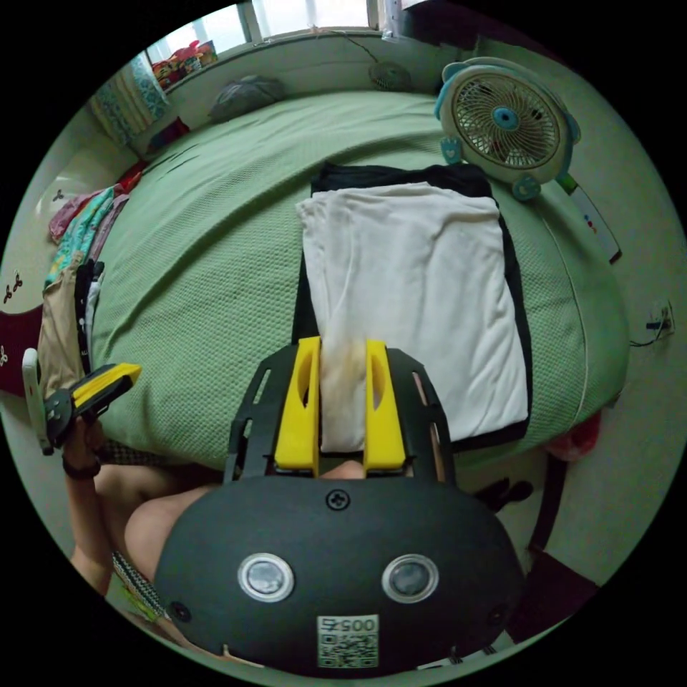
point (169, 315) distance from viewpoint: 26.6 centimeters
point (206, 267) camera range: 27.6 centimeters
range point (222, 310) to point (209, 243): 14.5 centimeters
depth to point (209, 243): 27.9 centimeters
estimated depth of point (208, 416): 22.4 centimeters
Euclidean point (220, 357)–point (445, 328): 28.9 centimeters
